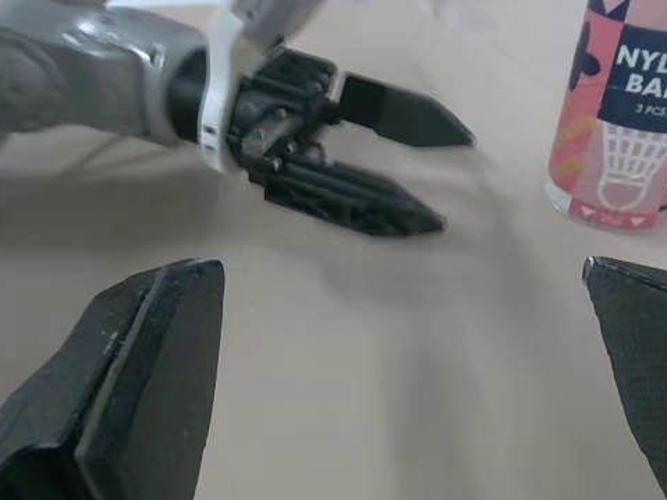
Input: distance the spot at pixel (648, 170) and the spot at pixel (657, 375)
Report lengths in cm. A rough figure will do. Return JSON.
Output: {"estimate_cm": 20}
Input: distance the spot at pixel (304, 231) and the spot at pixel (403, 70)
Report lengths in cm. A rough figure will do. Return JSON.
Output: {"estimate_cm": 23}
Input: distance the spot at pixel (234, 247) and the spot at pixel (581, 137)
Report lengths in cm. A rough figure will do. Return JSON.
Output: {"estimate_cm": 17}
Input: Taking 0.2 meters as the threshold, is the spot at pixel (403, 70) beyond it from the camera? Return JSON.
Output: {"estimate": true}
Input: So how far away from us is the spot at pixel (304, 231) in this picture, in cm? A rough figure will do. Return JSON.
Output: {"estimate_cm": 26}
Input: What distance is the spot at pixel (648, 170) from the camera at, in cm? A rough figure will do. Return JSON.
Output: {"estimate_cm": 24}
